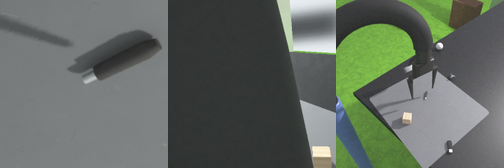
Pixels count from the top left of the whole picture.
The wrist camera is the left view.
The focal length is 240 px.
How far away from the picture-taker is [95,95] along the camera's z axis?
16.6 cm

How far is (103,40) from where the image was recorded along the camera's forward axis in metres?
0.125

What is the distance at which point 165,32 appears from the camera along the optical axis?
0.118 meters

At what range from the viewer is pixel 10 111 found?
19.0 cm

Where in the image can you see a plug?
(123, 60)

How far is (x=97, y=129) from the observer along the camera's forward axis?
0.205 m
